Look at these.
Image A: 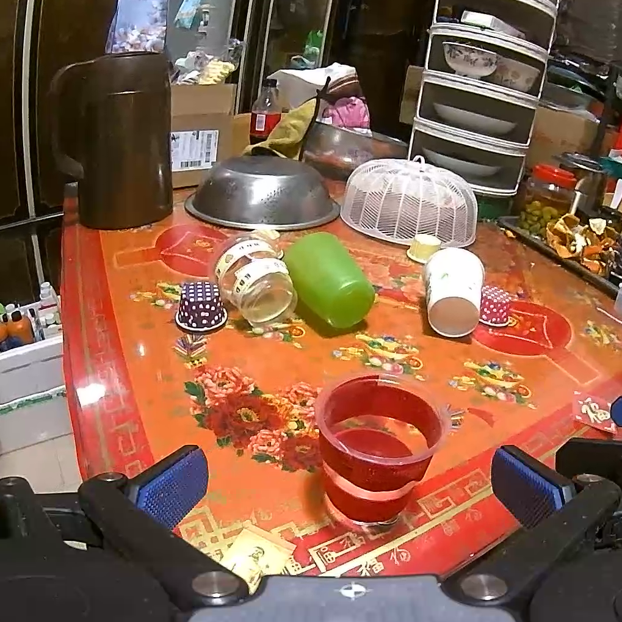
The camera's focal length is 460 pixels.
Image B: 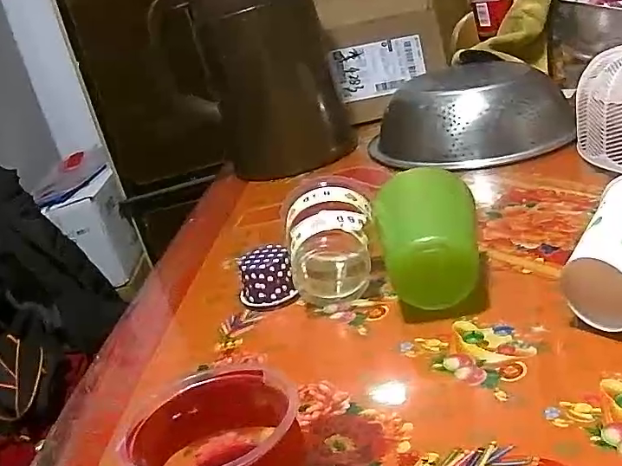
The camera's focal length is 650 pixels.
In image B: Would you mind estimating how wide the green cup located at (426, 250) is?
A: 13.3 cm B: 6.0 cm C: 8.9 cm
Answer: B
